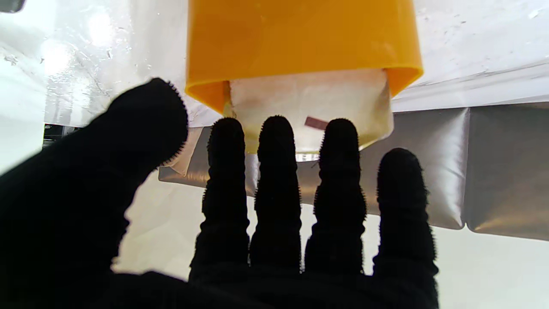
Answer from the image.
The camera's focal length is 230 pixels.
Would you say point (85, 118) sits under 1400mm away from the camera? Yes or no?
Yes
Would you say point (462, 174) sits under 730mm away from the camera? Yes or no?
Yes
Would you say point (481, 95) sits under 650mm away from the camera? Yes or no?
Yes
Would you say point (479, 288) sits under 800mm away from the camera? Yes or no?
Yes
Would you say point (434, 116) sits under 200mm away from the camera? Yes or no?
No
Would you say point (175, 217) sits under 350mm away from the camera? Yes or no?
No
